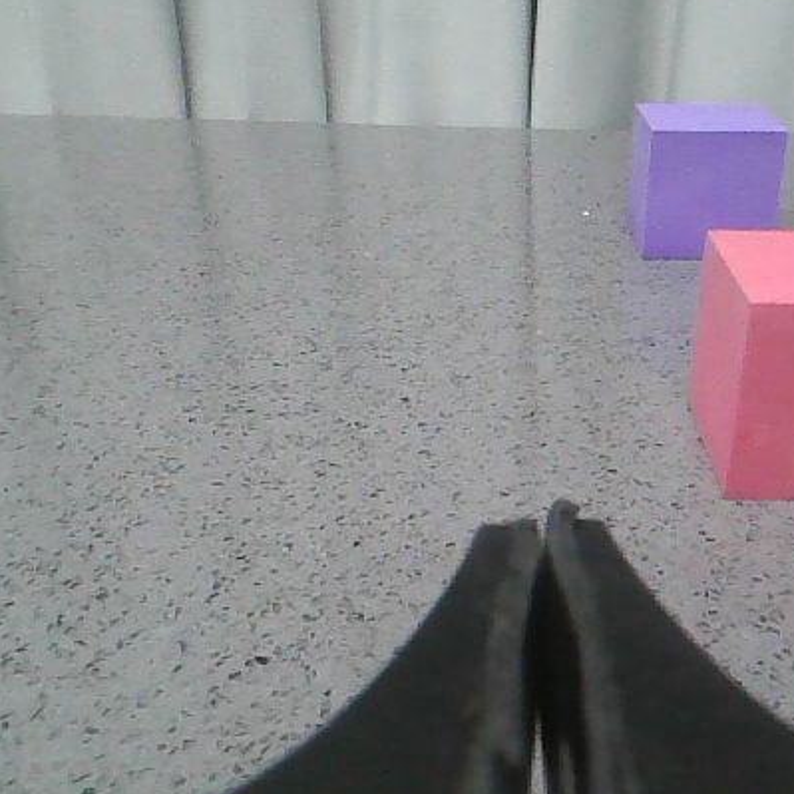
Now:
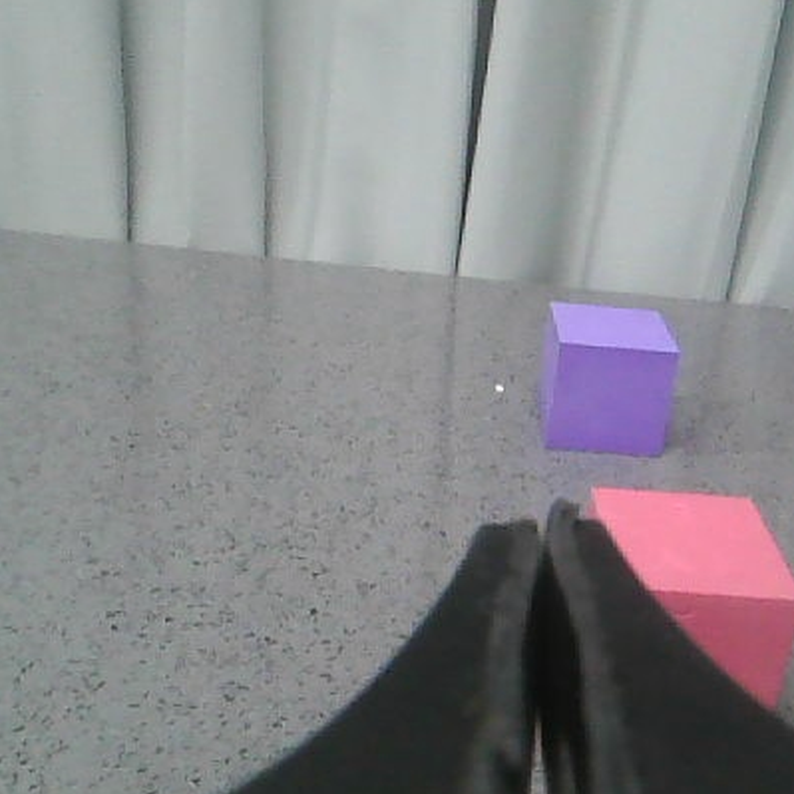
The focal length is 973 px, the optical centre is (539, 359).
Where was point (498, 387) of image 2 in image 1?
[585, 212]
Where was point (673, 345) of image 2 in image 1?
[780, 126]
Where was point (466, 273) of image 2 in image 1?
[540, 124]
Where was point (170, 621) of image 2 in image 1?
[252, 414]
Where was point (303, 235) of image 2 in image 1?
[365, 98]
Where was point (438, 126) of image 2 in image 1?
out of view
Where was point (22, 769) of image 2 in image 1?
[100, 542]
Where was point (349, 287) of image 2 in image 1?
[417, 144]
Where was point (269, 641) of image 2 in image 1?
[360, 427]
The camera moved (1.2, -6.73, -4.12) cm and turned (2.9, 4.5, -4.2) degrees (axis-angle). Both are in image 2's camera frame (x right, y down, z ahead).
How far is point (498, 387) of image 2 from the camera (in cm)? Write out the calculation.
Same point in image 1: (585, 212)
Lens distortion: small
Without the rotation = (585, 212) rotated by (-2.9, -4.5, 4.2) degrees = (517, 263)
Parallax in y = 263 - 387 = -124 px
Pixels from centre = 263 - 359 = -96 px
Depth = (focal length * move down - pixels from centre * move ahead) / parallax = (973 * (-6.73) - (-96) * (-4.12)) / (-124) = (-6548.29 - 395.52) / (-124) = -6943.81 / (-124) = 56.0 cm
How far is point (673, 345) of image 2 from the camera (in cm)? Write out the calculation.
Same point in image 1: (780, 126)
Lens distortion: small
Without the rotation = (780, 126) rotated by (-2.9, -4.5, 4.2) degrees = (712, 196)
Parallax in y = 196 - 345 = -149 px
Pixels from centre = 196 - 359 = -163 px
Depth = (focal length * move down - pixels from centre * move ahead) / parallax = (973 * (-6.73) - (-163) * (-4.12)) / (-149) = (-6548.29 - 671.56) / (-149) = -7219.85 / (-149) = 48.5 cm
